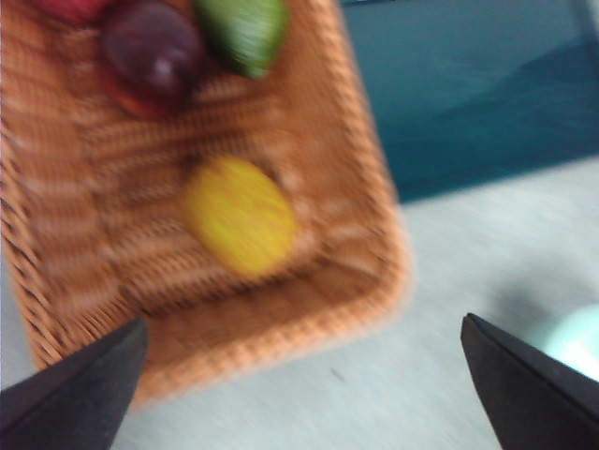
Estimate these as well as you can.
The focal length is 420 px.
How far is the basket at (301, 323) from my fingertips? Tell me briefly. Answer: My estimate: 0.102 meters.
